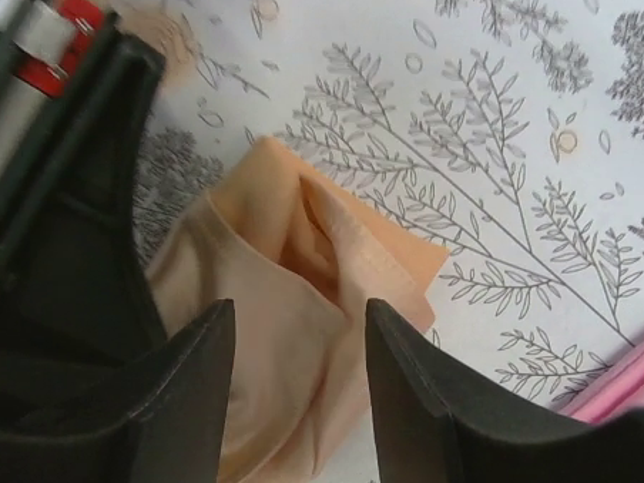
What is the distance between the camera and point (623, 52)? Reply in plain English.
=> 20.6 cm or so.
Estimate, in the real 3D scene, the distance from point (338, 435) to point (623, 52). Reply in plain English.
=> Approximately 17.1 cm.
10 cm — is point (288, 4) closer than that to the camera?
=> no
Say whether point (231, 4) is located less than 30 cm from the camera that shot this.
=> yes
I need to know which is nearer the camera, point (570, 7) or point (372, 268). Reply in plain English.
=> The nearer one is point (372, 268).
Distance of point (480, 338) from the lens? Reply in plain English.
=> 20.0 cm, roughly.
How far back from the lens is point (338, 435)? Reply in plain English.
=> Close to 18.7 cm.
